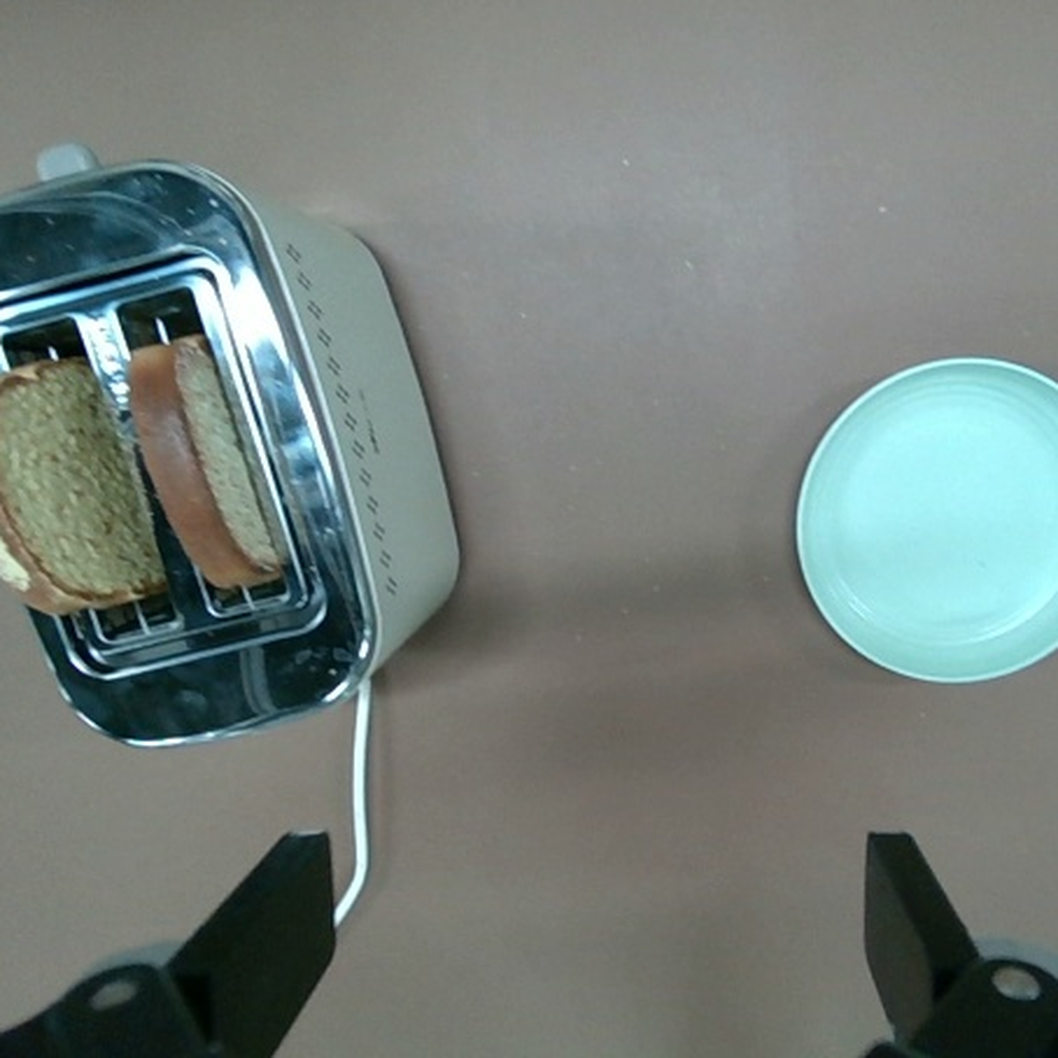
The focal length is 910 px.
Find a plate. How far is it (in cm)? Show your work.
Location: (961, 504)
Edge pixels: (962, 360), (962, 681)
Apparent span = 681 - 360 = 321 px
Real span ≈ 20.0 cm
Depth = focal length × real span / apparent span = 910 × 20.0 / 321 = 56.7 cm
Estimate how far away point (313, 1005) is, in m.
0.627
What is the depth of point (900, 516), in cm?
56.5
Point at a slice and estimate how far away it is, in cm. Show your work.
Location: (38, 462)
Edge pixels: (9, 373), (87, 608)
Apparent span = √((87 - 9)² + (608 - 373)²) = 248 px
Real span ≈ 9.9 cm
Depth = focal length × real span / apparent span = 910 × 9.9 / 248 = 36.3 cm
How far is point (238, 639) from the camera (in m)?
0.397
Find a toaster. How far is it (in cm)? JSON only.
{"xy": [96, 264], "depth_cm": 37.2}
